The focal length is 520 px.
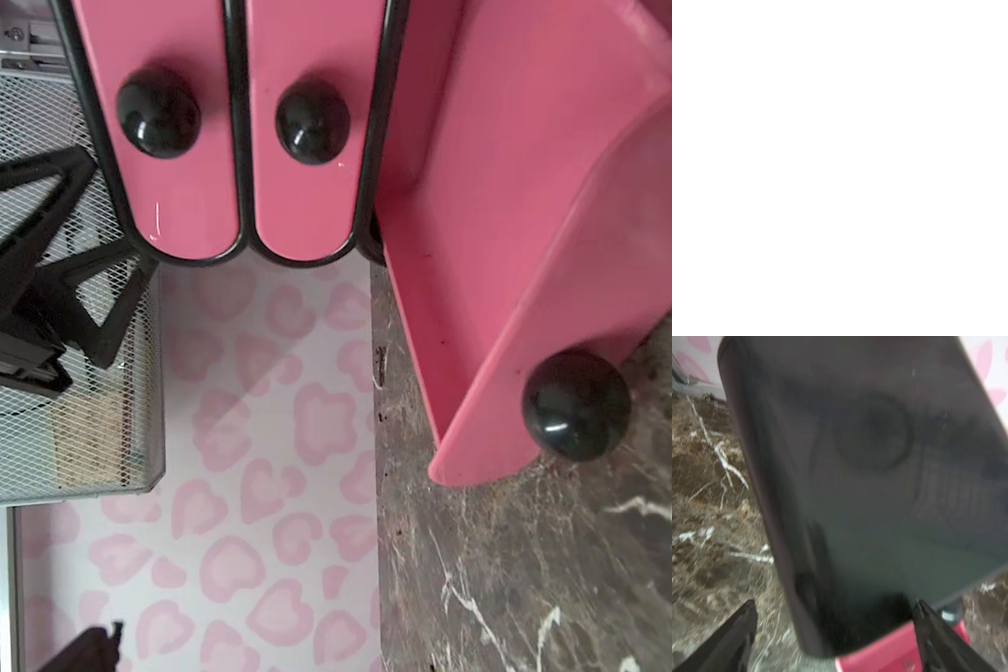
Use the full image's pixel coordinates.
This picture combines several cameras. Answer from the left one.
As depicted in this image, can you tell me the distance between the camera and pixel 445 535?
0.35 metres

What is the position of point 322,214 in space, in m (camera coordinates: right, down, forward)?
(-0.006, -0.058, 0.272)

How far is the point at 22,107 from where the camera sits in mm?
476

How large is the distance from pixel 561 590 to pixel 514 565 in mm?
42

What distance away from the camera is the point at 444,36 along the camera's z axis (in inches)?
9.49

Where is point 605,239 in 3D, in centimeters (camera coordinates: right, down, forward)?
(6.1, -2.0, 11.5)

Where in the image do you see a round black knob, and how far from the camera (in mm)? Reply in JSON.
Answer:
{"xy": [577, 405], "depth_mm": 141}

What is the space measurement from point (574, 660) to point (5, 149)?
0.54m

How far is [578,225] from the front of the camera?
0.11m

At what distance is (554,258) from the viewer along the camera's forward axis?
11.8 cm

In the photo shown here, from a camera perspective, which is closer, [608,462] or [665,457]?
[665,457]

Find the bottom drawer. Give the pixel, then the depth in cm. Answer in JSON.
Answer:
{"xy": [557, 133], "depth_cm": 18.2}

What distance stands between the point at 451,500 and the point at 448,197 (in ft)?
0.58

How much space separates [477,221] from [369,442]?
41.0cm

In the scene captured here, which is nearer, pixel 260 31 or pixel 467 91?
pixel 260 31

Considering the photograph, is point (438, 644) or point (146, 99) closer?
point (146, 99)

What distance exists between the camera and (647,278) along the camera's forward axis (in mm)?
130

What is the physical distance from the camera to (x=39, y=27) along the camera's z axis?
0.55 meters

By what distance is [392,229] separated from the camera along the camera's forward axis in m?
0.30
